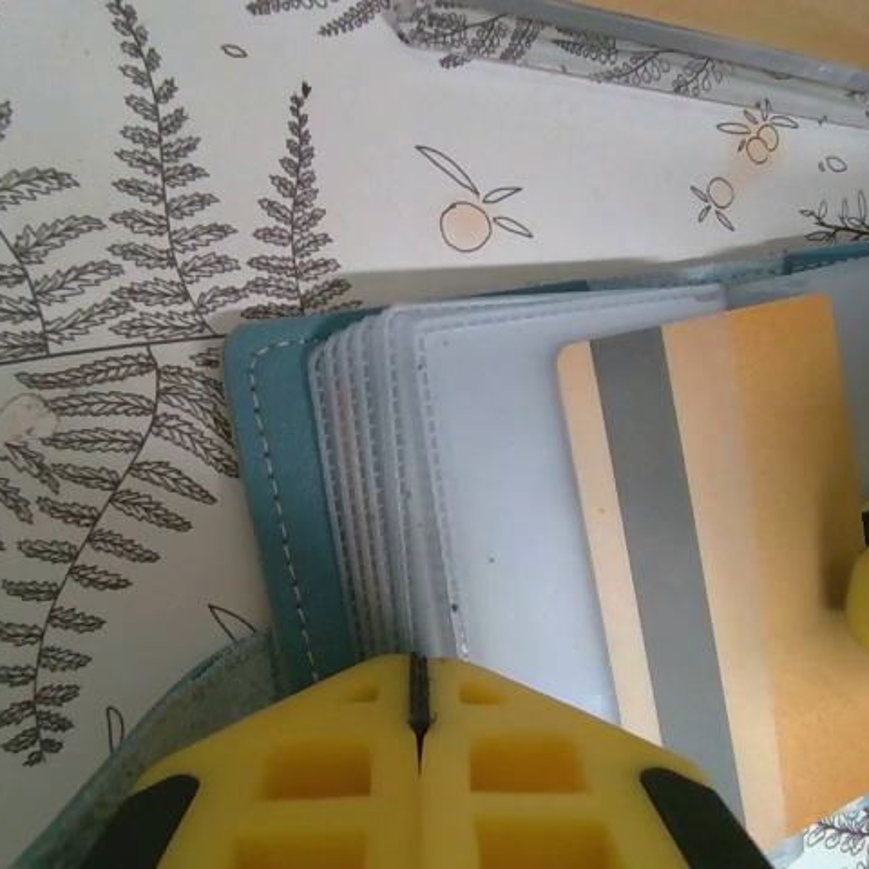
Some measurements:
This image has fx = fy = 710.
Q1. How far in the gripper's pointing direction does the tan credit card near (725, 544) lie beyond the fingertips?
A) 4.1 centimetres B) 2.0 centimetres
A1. B

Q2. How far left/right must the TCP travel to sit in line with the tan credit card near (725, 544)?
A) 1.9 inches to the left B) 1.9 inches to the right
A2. B

